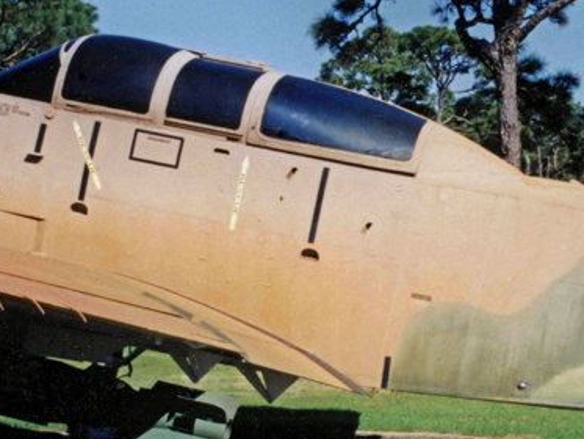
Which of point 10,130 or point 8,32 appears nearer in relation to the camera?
point 10,130

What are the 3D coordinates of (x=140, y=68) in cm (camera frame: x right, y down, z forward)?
(-154, -154, 1195)

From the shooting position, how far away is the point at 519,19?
3442 cm

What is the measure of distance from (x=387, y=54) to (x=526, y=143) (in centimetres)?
1655

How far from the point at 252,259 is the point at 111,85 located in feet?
7.54

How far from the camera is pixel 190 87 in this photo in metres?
11.8

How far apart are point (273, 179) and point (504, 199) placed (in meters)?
2.45

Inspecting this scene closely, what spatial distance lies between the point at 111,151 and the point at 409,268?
3251mm

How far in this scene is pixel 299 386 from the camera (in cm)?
2494

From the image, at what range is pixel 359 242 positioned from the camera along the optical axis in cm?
1167

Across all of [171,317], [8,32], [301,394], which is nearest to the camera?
[171,317]

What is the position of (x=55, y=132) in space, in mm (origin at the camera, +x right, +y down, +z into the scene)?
(-2380, -873, 11900)

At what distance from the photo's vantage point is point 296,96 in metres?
11.9

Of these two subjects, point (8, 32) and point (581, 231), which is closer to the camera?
point (581, 231)

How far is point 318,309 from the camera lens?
11.7 m

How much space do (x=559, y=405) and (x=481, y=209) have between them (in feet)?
7.47

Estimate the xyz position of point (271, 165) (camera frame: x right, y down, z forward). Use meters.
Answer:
(-0.20, -0.55, 11.69)

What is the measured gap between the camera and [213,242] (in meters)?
11.7

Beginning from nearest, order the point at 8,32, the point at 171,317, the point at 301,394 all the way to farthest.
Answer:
the point at 171,317
the point at 301,394
the point at 8,32

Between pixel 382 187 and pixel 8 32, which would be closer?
pixel 382 187

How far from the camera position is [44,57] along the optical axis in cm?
1230

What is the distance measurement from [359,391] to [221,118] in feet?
10.2

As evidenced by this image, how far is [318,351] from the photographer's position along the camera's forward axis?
38.3 ft
